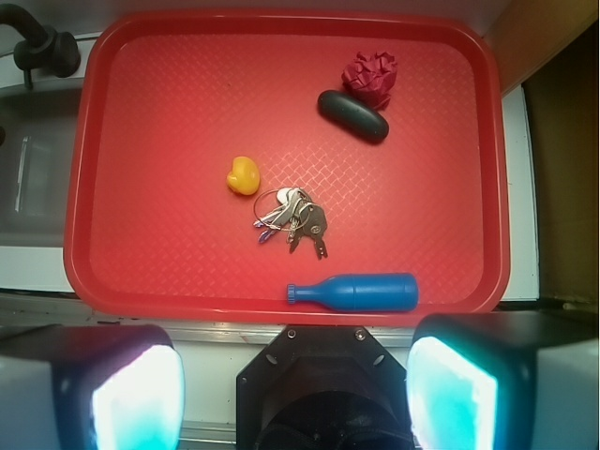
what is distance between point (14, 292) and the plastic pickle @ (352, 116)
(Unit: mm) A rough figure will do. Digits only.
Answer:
385
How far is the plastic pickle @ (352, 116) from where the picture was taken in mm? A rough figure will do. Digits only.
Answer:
283
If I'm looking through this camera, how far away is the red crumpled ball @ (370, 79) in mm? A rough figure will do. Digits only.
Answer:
278
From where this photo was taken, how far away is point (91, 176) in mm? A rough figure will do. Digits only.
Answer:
292
